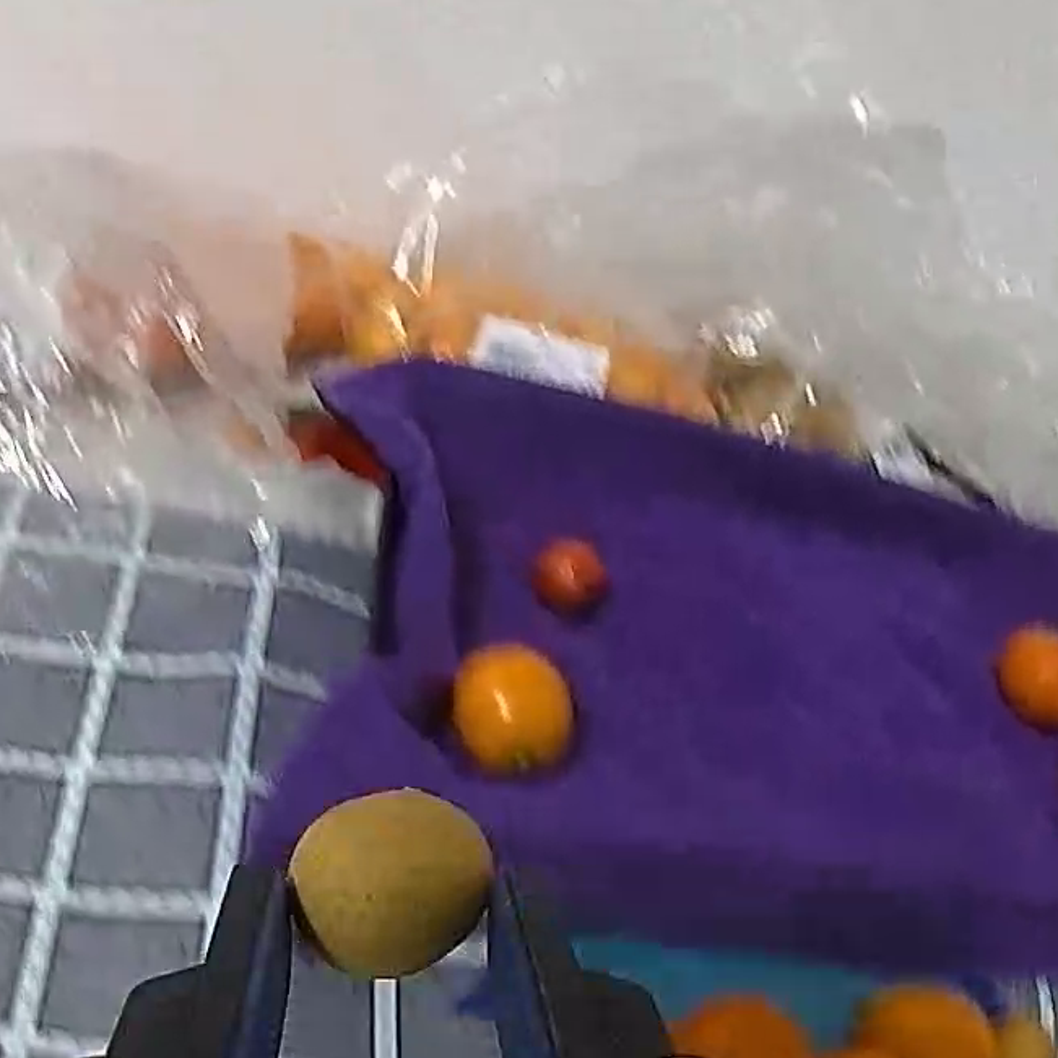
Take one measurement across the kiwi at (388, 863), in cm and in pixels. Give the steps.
True size ≈ 2.2 cm
Endpoints: (370, 795), (418, 972)
Size in pixels = √((418 - 370)² + (972 - 795)²) = 183 px
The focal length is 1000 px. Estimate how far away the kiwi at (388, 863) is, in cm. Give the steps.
Depth = focal length · true size / size in pixels = 1000 · 2.2 / 183 = 12.0 cm
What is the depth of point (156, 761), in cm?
26.0
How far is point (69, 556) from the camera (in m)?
0.30
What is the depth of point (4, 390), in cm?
31.5
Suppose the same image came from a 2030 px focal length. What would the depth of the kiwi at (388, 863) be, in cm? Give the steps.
Depth = focal length · true size / size in pixels = 2030 · 2.2 / 183 = 24.4 cm
